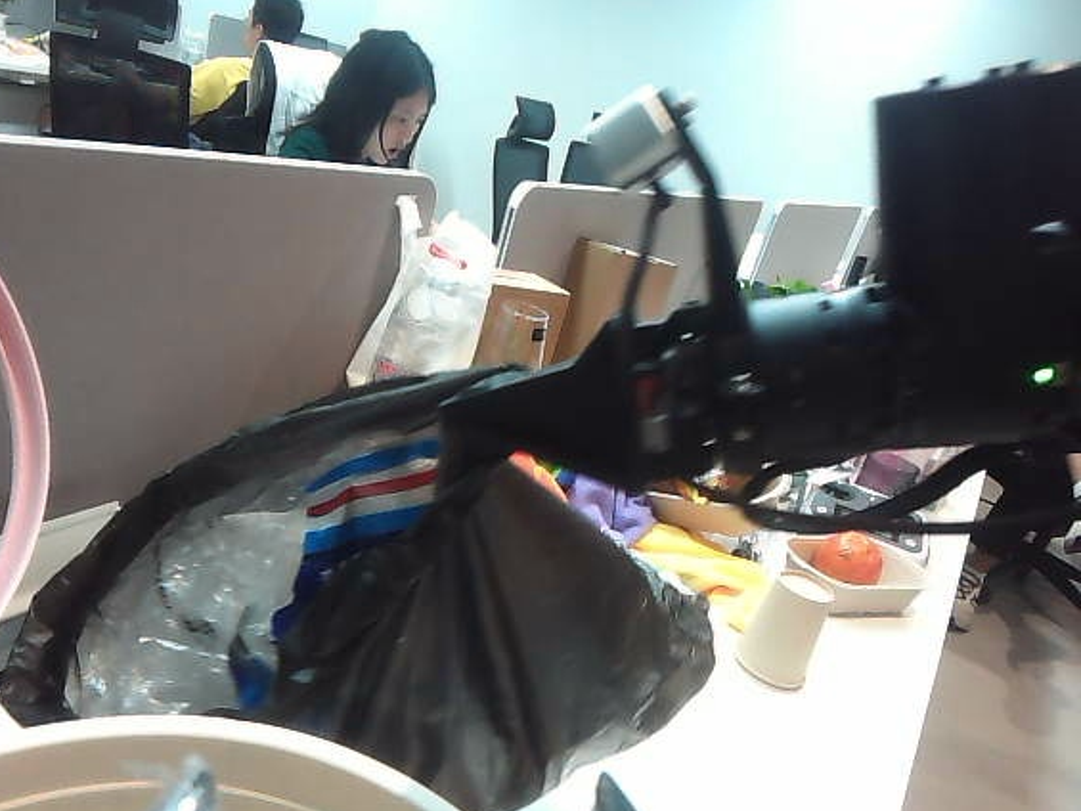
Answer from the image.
Q1. How long is the paper cup located at <785, 632> physically, in mm? Digits only.
A1. 114

Q2. Seen from the camera, which is farther off, the bowl located at <875, 597> or the grey partition located at <184, 320>?
A2. bowl

